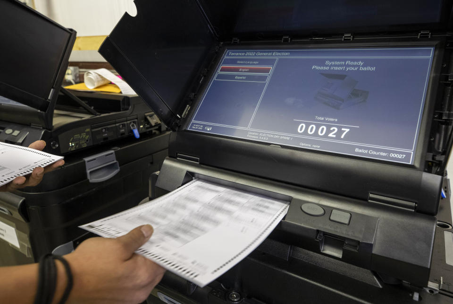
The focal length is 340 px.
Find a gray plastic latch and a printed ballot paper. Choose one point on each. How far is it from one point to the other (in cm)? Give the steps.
Gray plastic latch: at (101, 166), depth ≈ 89.4 cm
Printed ballot paper: at (199, 228), depth ≈ 50.9 cm
Offset in the image plane ≈ 29.6 cm
Depth offset = 89.4 − 50.9 = 38.5 cm
Total distance = √(offset in the image plane² + depth offset²) = √(29.6² + 38.5²) = 48.6 cm
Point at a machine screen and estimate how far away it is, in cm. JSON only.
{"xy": [321, 99], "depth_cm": 59.2}
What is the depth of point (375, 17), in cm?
59.0
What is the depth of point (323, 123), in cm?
57.3
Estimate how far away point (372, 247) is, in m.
0.47
